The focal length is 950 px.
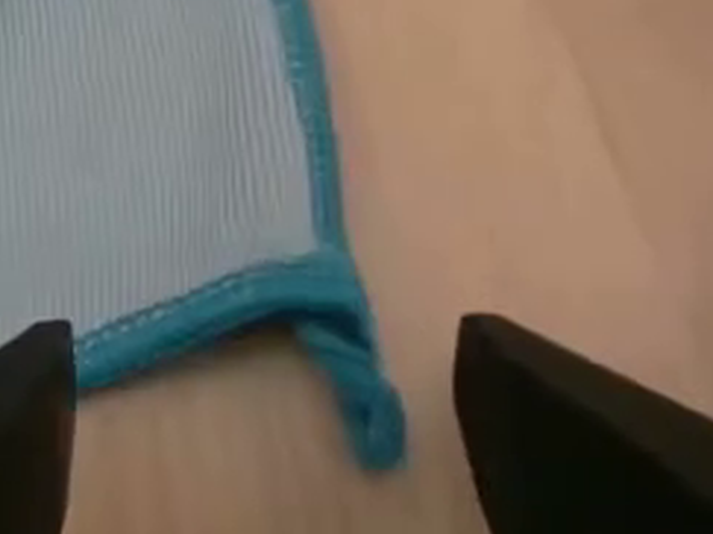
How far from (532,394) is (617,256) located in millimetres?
42

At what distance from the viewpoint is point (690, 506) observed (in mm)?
72

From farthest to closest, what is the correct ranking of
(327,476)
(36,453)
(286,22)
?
(286,22)
(327,476)
(36,453)

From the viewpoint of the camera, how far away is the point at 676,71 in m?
0.138

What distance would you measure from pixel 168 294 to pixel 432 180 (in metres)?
0.039

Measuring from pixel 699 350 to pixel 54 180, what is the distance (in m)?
0.087

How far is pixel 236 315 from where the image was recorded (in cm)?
12.4

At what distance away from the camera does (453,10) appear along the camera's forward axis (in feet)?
0.461

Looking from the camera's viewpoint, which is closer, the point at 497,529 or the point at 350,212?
the point at 497,529

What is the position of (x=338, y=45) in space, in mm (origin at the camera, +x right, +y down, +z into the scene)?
(-3, -32, 139)

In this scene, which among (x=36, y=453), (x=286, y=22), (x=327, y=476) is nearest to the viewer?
(x=36, y=453)

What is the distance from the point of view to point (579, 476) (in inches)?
3.38

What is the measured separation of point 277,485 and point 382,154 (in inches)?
1.83

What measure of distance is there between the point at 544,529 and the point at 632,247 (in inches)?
1.92

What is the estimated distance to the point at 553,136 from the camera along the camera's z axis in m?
0.135

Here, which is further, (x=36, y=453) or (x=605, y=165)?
(x=605, y=165)

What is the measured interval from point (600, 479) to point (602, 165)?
0.197ft

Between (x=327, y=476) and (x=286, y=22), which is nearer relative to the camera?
(x=327, y=476)

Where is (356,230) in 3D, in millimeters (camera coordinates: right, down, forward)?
(0, -5, 130)

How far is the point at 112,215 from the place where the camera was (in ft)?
0.425

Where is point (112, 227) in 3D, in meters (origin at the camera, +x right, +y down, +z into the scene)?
(-0.034, -0.005, 0.129)

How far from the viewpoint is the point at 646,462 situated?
0.253 ft

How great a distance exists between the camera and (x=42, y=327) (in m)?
0.098
